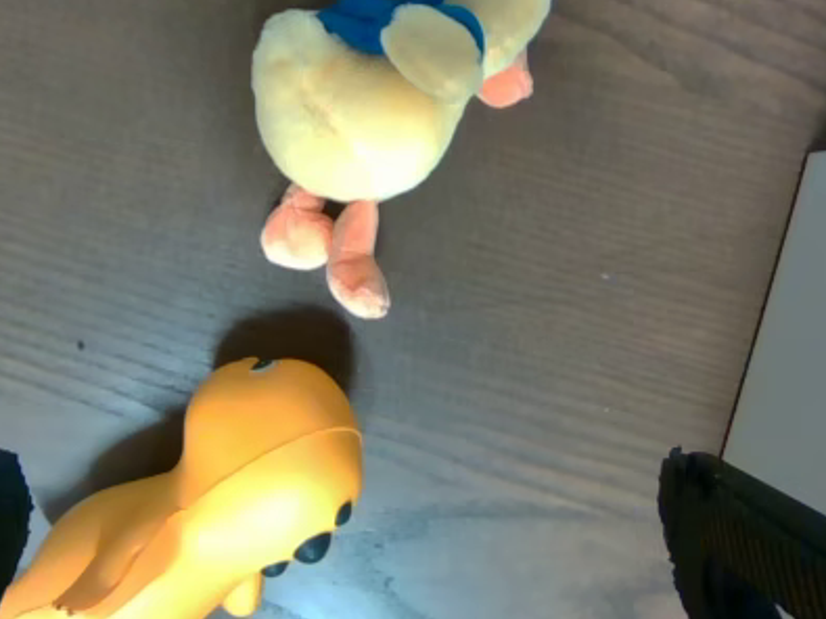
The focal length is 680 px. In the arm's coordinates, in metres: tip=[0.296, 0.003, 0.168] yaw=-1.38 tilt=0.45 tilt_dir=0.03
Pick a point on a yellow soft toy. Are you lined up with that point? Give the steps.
Yellow soft toy: at (377, 65)
Spot straight below the gripper: (300, 326)
Gap right in the image: about 0.021 m
Gap up in the image: about 0.088 m
Image right, in the arm's axes = (cos(yaw), sin(yaw)) = (cos(-1.38), sin(-1.38)) = (0.190, -0.982)
Image up, in the arm's axes = (-sin(yaw), cos(yaw)) = (0.982, 0.190)
Move = gap right * image right + gap up * image up = 0.021 * (0.190, -0.982) + 0.088 * (0.982, 0.190) = (0.090, -0.004) m
Goal = tip + move = (0.296, 0.003) + (0.090, -0.004) = (0.386, -0.001) m
Length of the move = sqrt(0.090^2 + (-0.004)^2) = 0.090 m
Lined up (within 0.02 m)? 0.090 >= 0.02, so no
